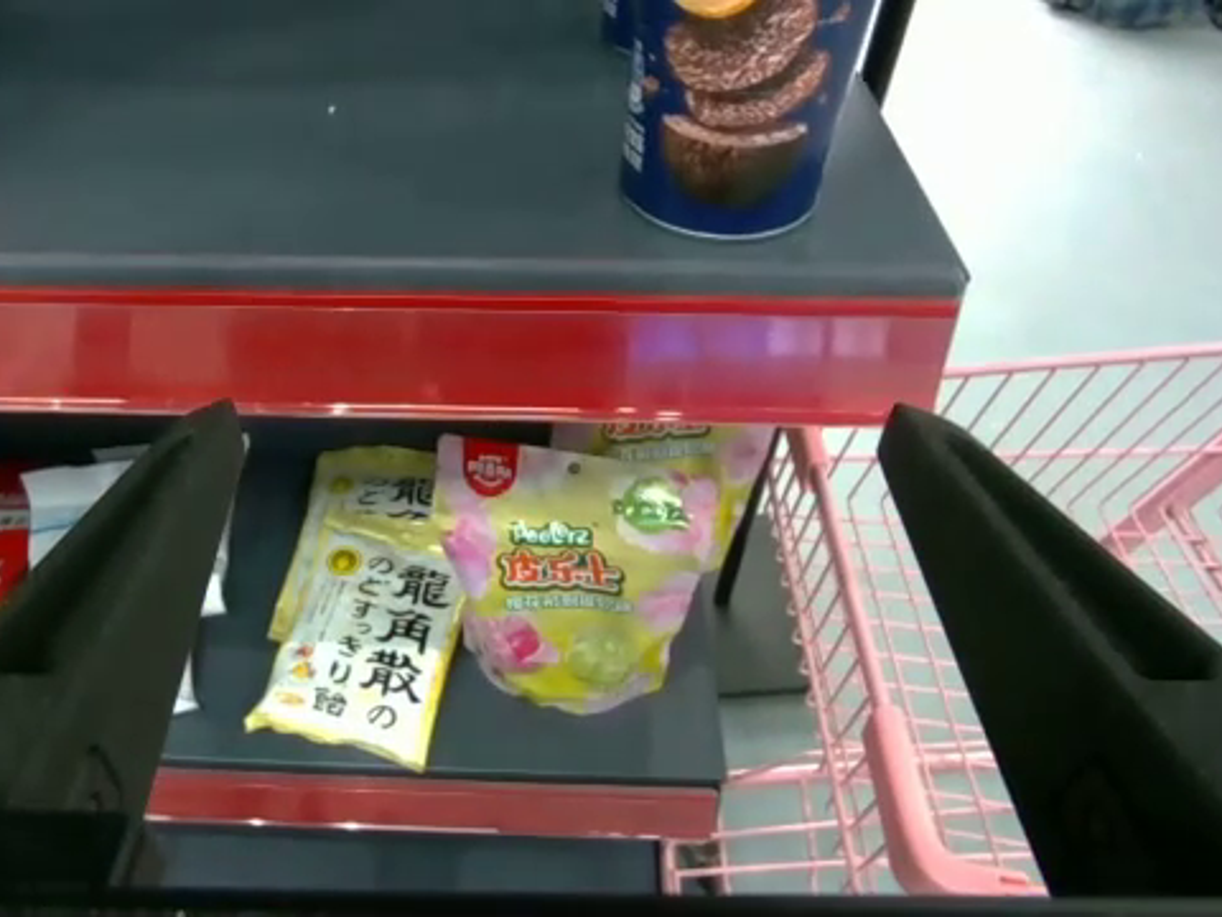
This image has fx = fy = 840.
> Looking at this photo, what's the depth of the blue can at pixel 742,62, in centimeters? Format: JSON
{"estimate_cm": 21.8}
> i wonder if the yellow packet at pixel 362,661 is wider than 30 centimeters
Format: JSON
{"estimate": false}
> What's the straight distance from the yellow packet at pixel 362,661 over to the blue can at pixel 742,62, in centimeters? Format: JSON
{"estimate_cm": 47.8}
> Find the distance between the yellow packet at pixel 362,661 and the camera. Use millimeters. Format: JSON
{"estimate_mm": 597}
